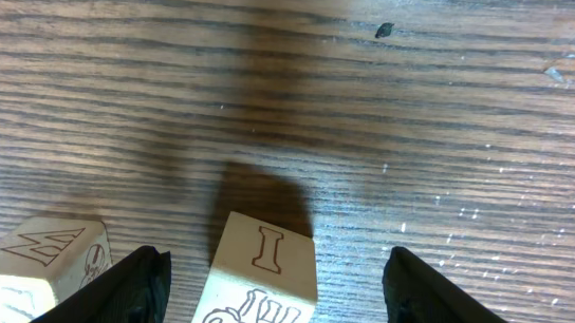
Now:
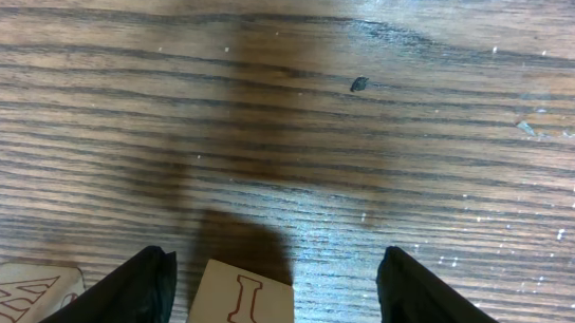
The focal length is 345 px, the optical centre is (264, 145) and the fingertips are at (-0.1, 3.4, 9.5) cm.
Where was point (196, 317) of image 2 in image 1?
[219, 262]
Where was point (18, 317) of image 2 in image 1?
[49, 261]
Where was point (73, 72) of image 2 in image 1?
[97, 21]
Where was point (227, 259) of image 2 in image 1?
[249, 211]
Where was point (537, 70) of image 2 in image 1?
[569, 13]
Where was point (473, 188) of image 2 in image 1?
[496, 138]
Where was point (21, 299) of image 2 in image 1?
[50, 246]
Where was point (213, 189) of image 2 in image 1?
[234, 140]
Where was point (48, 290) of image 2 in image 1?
[74, 240]
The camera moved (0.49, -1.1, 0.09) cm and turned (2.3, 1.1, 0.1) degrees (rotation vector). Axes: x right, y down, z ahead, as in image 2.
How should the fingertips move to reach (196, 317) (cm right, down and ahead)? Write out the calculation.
Match in image 1: (219, 262)
Lens distortion: small
With the camera's turn undone = (219, 262) rotated by (-2.3, -1.1, -0.1) degrees = (212, 278)
Shift in y = 278 - 317 = -39 px
Pixels from centre = 278 - 145 = 133 px
Depth = (focal length * move down - pixels from centre * move ahead) / shift = (345 * (-1.1) - 133 * 0.09) / (-39) = (-379.5 - 11.97) / (-39) = -391.47 / (-39) = 10.0 cm
Right of the camera = (x - centre x) * depth / focal length = (196 - 264) * 10.0 / 345 = -2.0 cm
Down from the camera = (y - centre y) * depth / focal length = (317 - 145) * 10.0 / 345 = 5.0 cm
Offset = (right, down, depth) - fingertips = (-2.0, 5.0, 10.0) - (-0.1, 3.4, 9.5) = (-1.9, 1.6, 0.5) cm
Would the fingertips close on that exact spot? no
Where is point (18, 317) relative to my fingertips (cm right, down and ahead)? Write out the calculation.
Match in image 1: (49, 261)
Lens distortion: small
With the camera's turn undone = (49, 261) rotated by (-2.3, -1.1, -0.1) degrees = (37, 279)
Shift in y = 279 - 317 = -38 px
Pixels from centre = 279 - 145 = 134 px
Depth = (focal length * move down - pixels from centre * move ahead) / shift = (345 * (-1.1) - 134 * 0.09) / (-38) = (-379.5 - 12.06) / (-38) = -391.56 / (-38) = 10.3 cm
Right of the camera ≈ -7.5 cm
Down from the camera ≈ 5.2 cm
Offset = (right, down, depth) - fingertips = (-7.5, 5.2, 10.3) - (-0.1, 3.4, 9.5) = (-7.4, 1.8, 0.8) cm
Would the fingertips close on that exact spot? no
